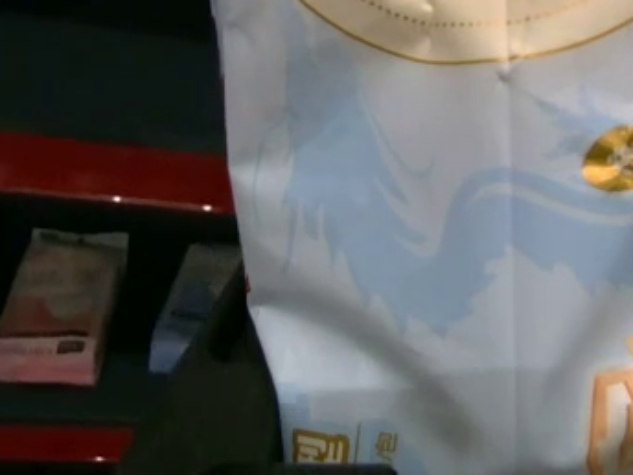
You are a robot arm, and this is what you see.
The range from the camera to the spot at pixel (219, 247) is 83.0 cm.
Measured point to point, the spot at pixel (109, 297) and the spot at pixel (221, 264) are 13.4 cm apart.
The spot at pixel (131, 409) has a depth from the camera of 72.0 cm.
